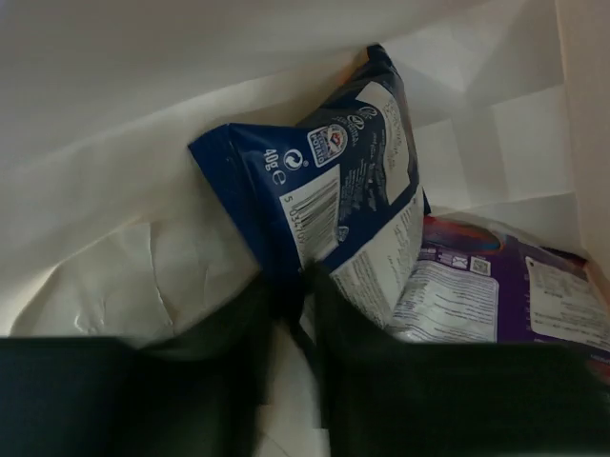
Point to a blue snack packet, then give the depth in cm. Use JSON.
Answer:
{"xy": [329, 186], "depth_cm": 13.2}

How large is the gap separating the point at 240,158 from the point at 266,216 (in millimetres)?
19

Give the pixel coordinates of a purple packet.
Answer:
(496, 300)

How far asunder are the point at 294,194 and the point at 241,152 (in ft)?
0.070

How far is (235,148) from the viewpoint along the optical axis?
4.12 inches

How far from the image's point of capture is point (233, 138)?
4.12 inches

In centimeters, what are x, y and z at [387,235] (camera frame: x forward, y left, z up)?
(18.2, -3.7, -0.2)

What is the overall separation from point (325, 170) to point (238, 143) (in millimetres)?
34

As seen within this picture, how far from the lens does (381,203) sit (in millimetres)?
174

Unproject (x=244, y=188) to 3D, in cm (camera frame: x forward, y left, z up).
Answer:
(11.0, 2.0, 1.3)

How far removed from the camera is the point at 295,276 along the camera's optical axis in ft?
0.408

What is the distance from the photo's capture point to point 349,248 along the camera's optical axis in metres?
0.154

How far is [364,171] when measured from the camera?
0.154m

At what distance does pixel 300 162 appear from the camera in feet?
0.383

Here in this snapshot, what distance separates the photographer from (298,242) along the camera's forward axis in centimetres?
12.2
